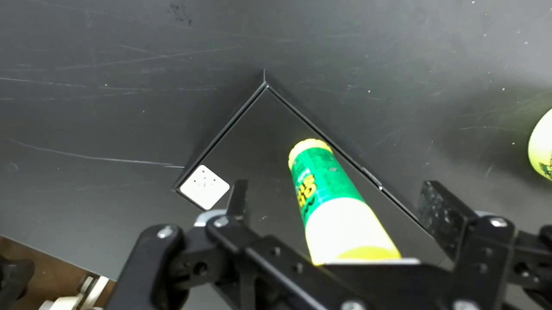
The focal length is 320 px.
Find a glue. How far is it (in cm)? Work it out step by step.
Position in the image: (332, 199)
Opposite edges: (304, 230), (359, 193)
Size in the image = sqrt((359 - 304)^2 + (230 - 193)^2) = 66 px
Physical size: about 2.9 cm
Distance from the camera = focal length * physical size / size in the image = 320 * 2.9 / 66 = 14.1 cm
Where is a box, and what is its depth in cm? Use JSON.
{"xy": [268, 125], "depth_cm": 20.5}
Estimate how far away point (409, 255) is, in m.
0.246
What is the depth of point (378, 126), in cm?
28.9
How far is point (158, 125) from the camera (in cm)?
28.0
